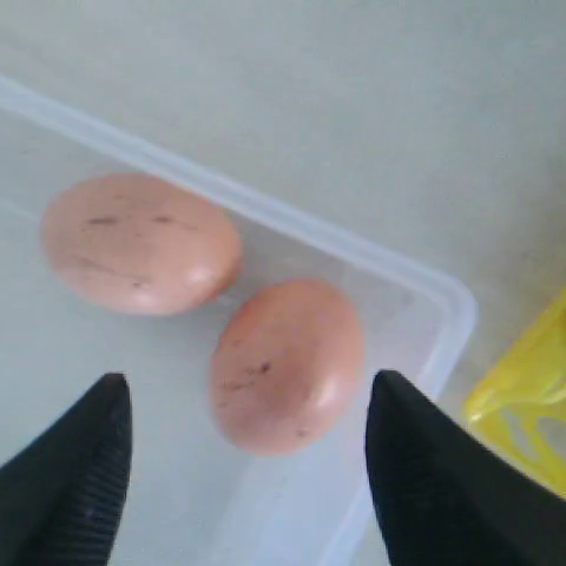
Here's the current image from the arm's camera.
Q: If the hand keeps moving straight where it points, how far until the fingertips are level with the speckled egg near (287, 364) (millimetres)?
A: 37 millimetres.
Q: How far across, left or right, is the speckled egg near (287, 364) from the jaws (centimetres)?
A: Right 1.0 centimetres.
